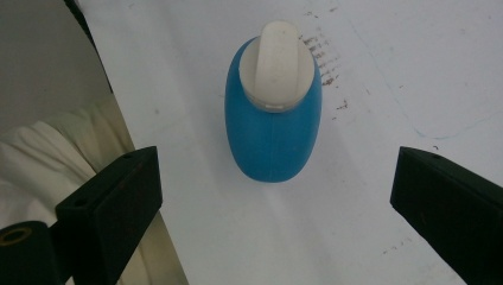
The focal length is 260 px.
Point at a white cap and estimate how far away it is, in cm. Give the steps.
Position in the image: (277, 63)
Edges: (250, 100), (302, 41)
Size in the image = sqrt((302 - 250)**2 + (100 - 41)**2) = 79 px
Physical size ~ 3.3 cm
Distance = focal length * physical size / size in the image = 260 * 3.3 / 79 = 10.9 cm
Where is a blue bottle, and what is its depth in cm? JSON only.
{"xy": [273, 89], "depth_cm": 10.7}
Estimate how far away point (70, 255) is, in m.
0.061
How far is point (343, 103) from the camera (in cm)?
30.2
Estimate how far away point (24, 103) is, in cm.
102.4
